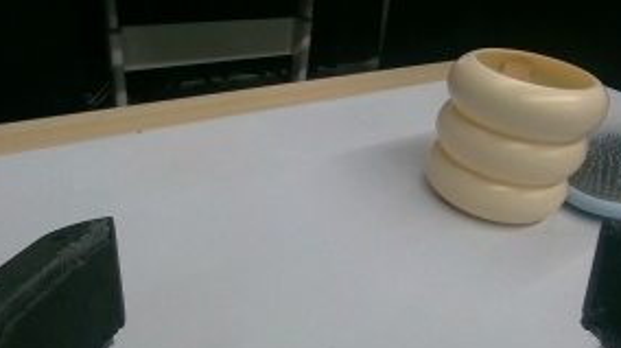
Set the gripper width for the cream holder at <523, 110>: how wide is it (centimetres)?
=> About 9.7 cm, judging by the image.
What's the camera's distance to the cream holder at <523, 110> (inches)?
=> Somewhere near 11.2 in.
